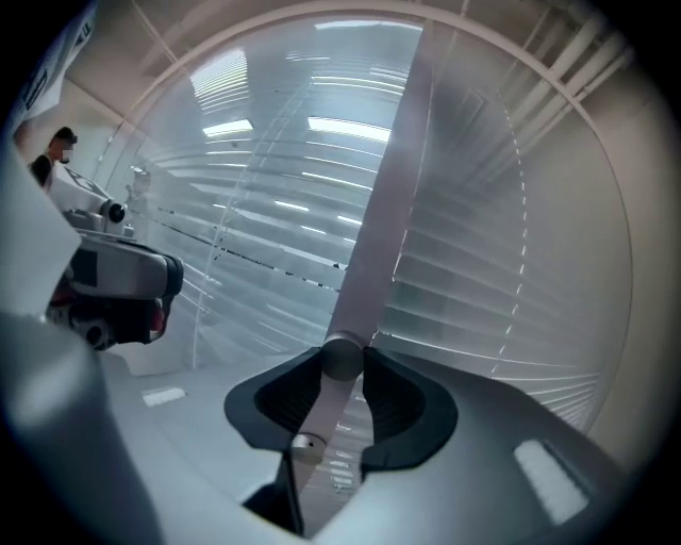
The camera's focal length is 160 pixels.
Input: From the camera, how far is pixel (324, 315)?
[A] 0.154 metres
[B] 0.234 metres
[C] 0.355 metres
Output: A
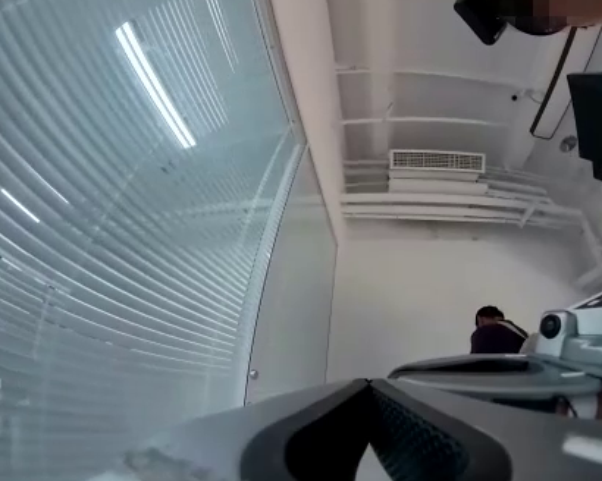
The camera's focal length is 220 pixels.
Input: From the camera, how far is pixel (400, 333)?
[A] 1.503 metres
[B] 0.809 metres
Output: A
